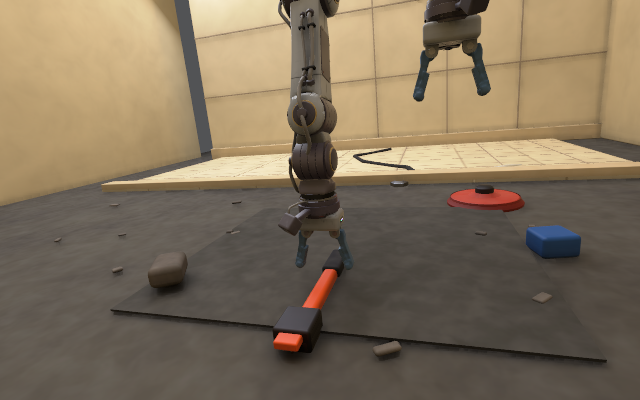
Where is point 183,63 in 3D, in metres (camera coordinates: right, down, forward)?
(-1.195, -1.195, 3.049)

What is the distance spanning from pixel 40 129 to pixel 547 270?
2.388 m

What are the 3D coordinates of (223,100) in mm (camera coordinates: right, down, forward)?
(-778, -802, 2808)

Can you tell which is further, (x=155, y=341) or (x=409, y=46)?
(x=409, y=46)

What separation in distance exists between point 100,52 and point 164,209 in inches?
62.88

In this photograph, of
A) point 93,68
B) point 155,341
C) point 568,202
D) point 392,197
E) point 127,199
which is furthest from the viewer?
point 93,68

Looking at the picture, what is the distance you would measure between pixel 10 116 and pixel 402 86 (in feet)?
7.432

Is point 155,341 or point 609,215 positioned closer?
point 155,341

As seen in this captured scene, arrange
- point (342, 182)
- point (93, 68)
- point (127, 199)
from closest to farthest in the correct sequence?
point (342, 182) → point (127, 199) → point (93, 68)

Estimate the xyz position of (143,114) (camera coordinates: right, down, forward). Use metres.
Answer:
(-1.323, -0.641, 2.610)

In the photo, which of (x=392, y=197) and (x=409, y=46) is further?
(x=409, y=46)

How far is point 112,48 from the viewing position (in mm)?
2360

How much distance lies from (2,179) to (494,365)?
2249 millimetres

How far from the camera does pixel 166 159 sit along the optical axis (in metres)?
2.834

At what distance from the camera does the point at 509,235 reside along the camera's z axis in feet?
2.536

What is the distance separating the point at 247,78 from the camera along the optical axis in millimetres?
2702

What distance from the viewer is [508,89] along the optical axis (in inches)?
87.73

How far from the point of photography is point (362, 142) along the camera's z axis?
100.31 inches

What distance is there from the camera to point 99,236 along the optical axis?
107.4 centimetres

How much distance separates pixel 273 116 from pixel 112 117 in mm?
1107

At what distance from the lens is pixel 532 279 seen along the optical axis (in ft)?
1.912

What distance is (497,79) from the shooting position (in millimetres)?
2231

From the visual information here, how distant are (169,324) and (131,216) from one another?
86.1 cm
